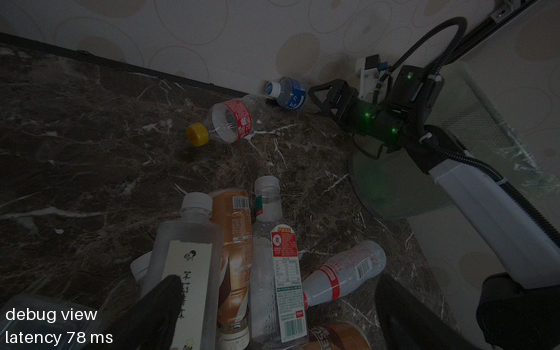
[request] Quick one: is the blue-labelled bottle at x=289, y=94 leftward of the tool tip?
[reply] no
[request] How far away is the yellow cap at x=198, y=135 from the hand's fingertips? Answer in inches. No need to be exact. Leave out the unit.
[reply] 9
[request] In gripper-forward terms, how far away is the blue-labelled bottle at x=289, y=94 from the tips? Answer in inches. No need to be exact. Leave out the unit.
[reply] 16
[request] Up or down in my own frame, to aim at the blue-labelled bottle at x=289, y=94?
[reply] up
